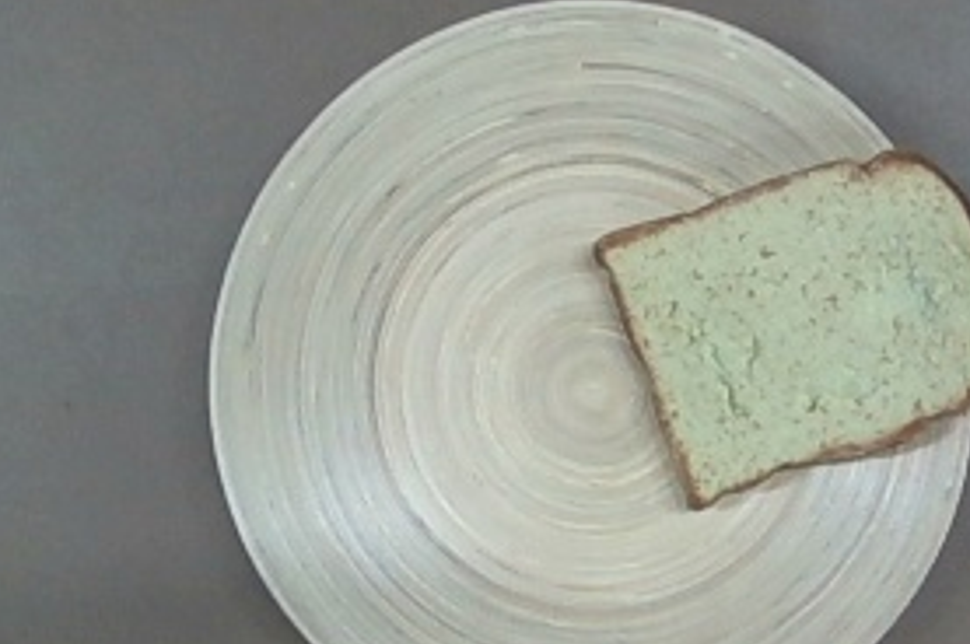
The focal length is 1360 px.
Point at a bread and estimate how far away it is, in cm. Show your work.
Position in the image: (810, 316)
Endpoints: (771, 184), (860, 453)
Span in pixels = sqrt((860 - 771)^2 + (453 - 184)^2) = 283 px
Real span ≈ 10.8 cm
Depth = focal length * real span / span in pixels = 1360 * 10.8 / 283 = 51.9 cm
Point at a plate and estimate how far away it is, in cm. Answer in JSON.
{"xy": [460, 509], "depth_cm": 56.3}
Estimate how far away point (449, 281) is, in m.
0.555
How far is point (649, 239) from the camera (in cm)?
53.1
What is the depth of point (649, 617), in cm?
55.8
